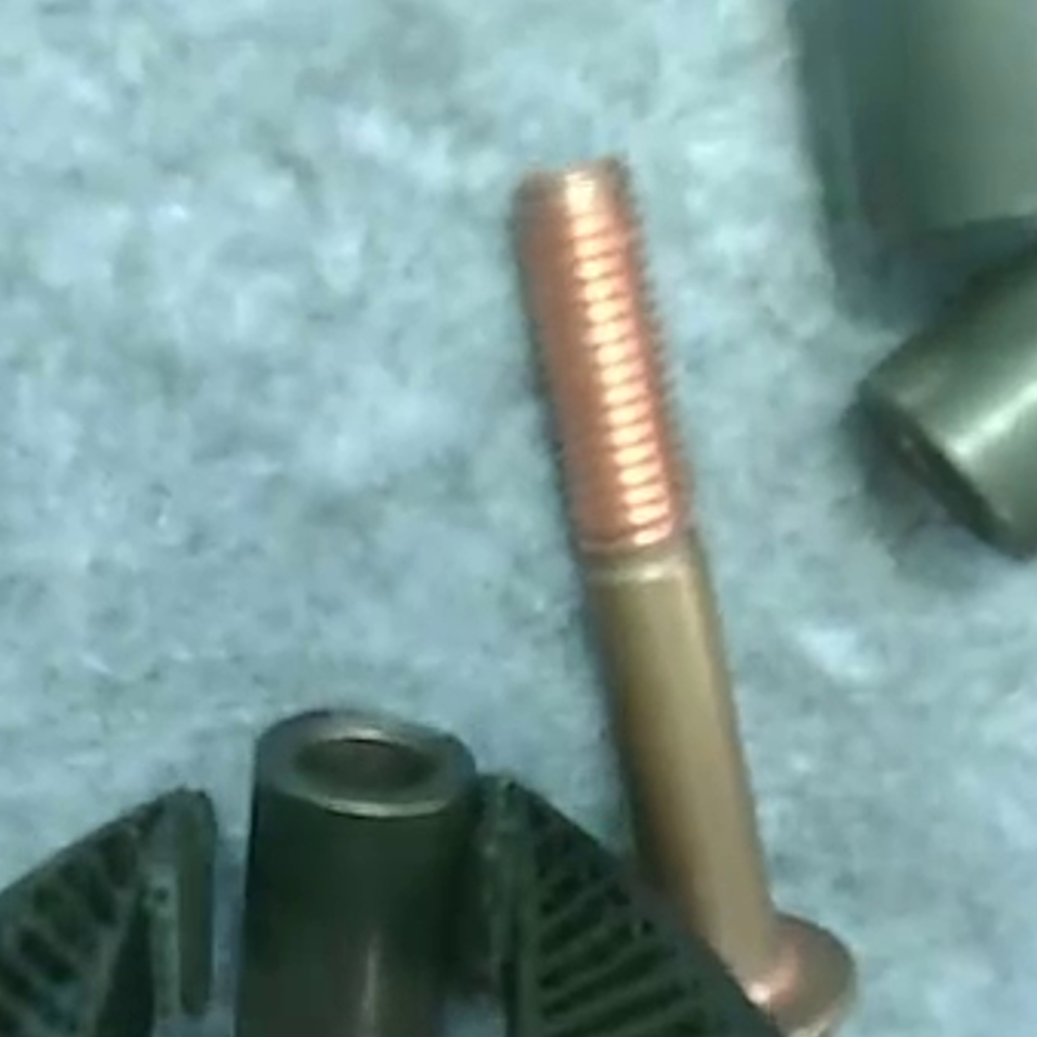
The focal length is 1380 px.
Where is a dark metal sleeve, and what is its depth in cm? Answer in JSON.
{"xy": [363, 799], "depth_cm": 10.1}
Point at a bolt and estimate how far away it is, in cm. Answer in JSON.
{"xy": [658, 630], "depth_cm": 10.1}
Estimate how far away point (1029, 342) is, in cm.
8.9
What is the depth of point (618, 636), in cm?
10.3
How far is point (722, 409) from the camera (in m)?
0.104
